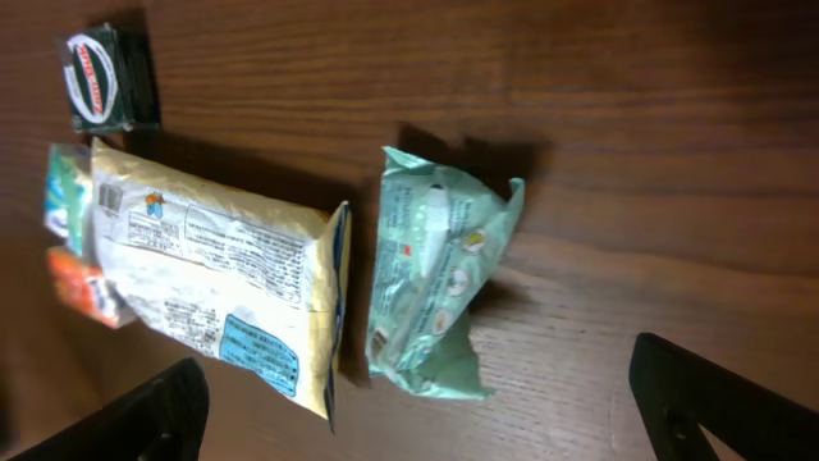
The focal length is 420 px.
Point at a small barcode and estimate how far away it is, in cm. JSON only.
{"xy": [109, 192], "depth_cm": 25.9}
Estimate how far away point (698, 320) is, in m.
0.173
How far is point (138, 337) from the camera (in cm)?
35.9
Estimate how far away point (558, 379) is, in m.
0.206
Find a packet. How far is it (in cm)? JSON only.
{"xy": [448, 222], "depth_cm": 17.5}
